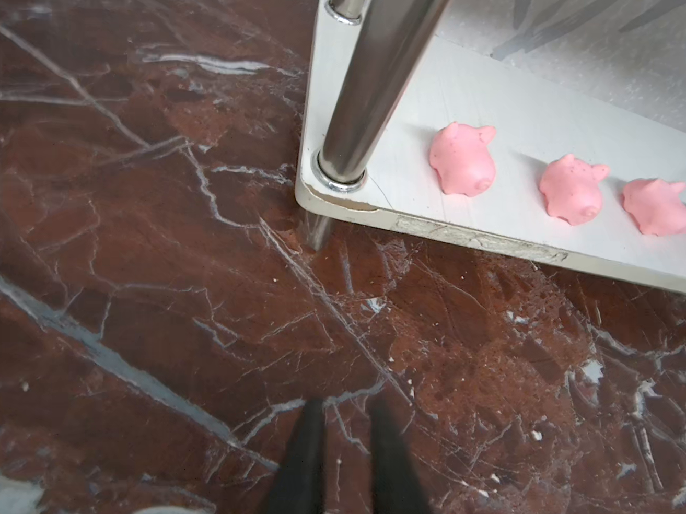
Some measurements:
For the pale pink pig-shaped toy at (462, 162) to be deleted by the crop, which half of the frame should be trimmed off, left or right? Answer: right
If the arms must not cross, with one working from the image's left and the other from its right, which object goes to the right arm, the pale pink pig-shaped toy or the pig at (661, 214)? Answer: the pig
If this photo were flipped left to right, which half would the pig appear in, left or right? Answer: left
